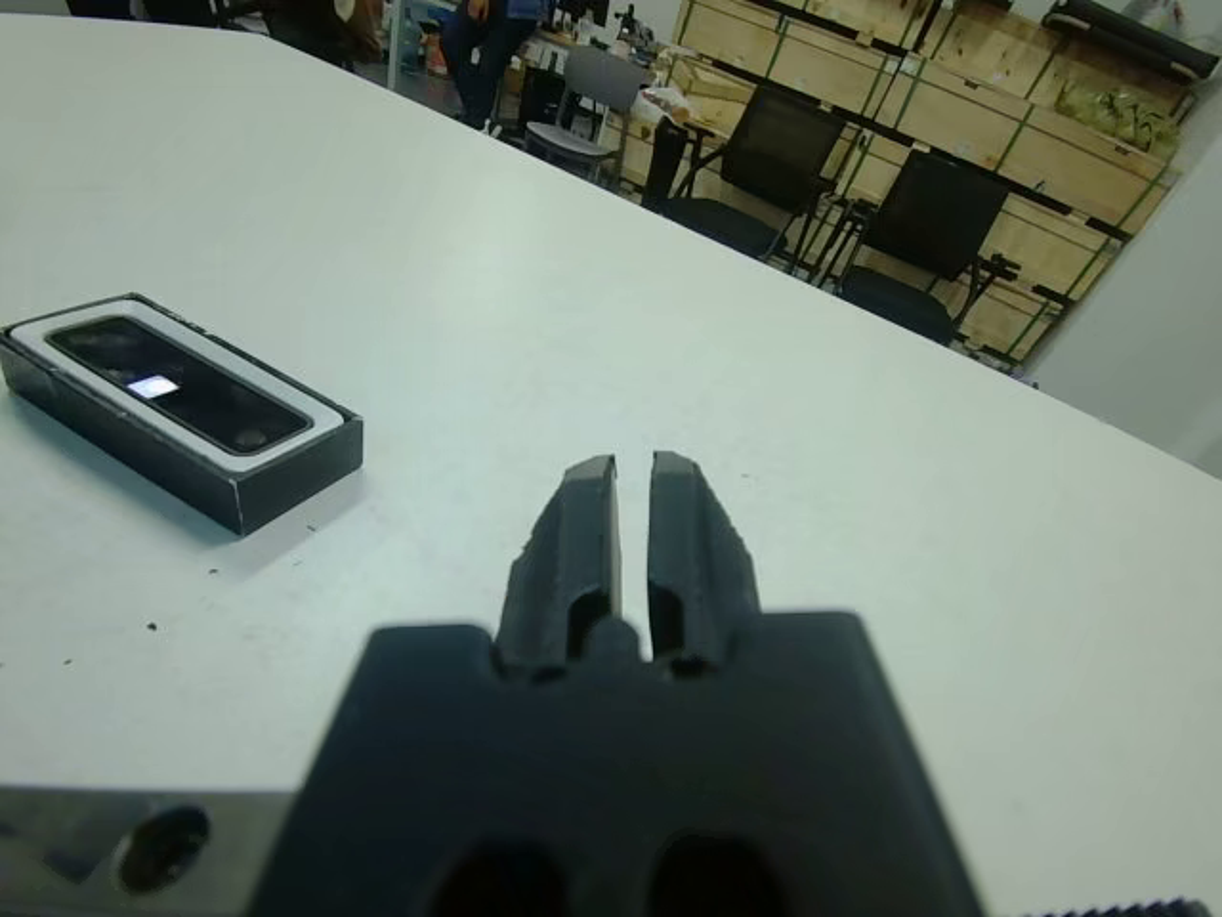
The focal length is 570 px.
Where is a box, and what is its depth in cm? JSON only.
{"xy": [256, 486], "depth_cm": 16.5}
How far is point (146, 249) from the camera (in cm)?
27.1
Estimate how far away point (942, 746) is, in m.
0.20
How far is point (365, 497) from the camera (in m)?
0.20
